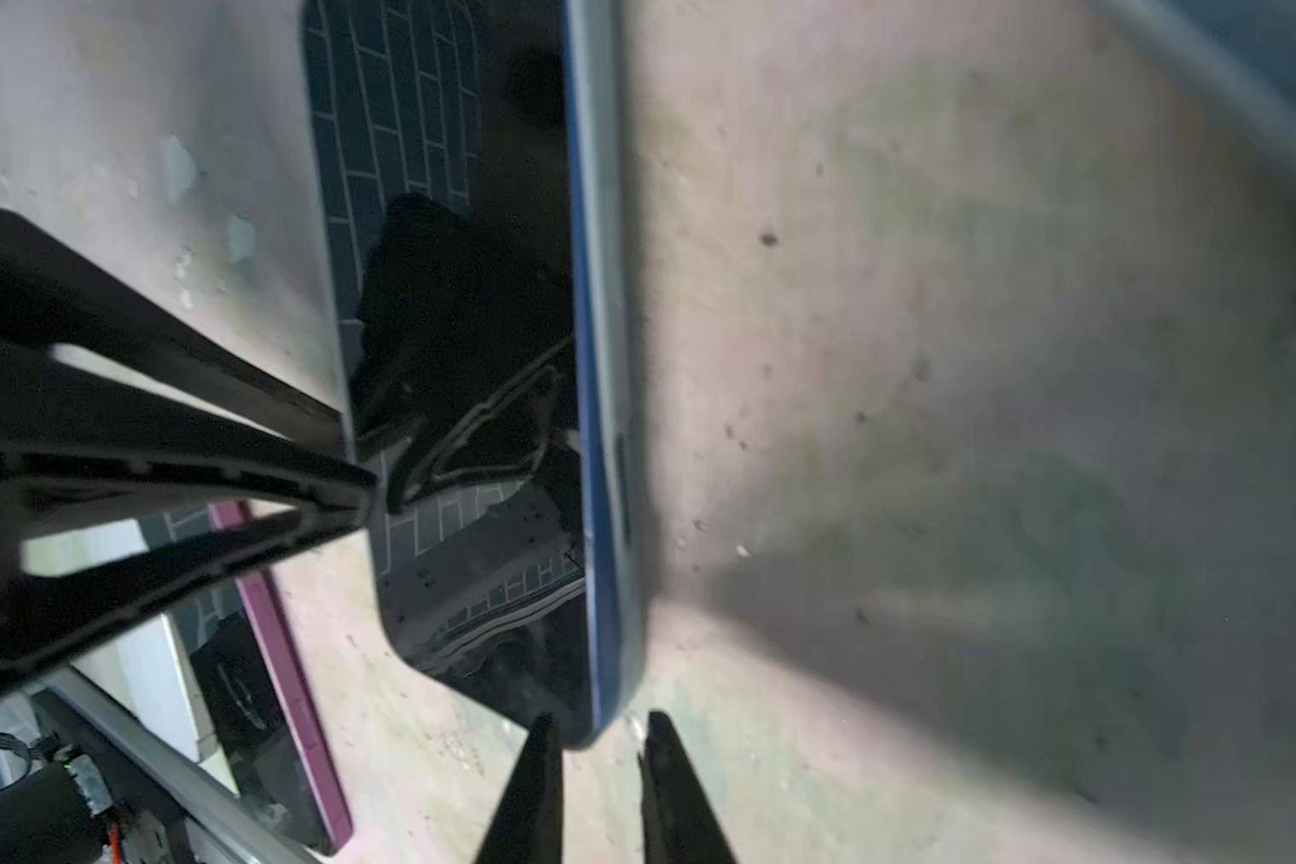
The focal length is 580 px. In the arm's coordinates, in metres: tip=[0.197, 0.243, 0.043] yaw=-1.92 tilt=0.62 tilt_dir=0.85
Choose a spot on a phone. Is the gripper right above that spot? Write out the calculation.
Phone: pixel (457, 22)
Where the gripper would land: (647, 670)
Error right in the picture: about -0.040 m
Error up in the picture: about 0.111 m
Picture right, in the arm's axes = (cos(yaw), sin(yaw)) = (cos(-1.92), sin(-1.92)) = (-0.342, -0.940)
Picture up, in the arm's axes = (-sin(yaw), cos(yaw)) = (0.940, -0.342)
Move = error right * picture right + error up * picture up = -0.040 * (-0.342, -0.940) + 0.111 * (0.940, -0.342) = (0.118, 0.000) m
Target = tip + move = (0.197, 0.243) + (0.118, 0.000) = (0.315, 0.243) m
Length of the move = sqrt(0.118^2 + 0.000^2) = 0.118 m
Lined up (within 0.02 m)? 0.118 >= 0.02, so no
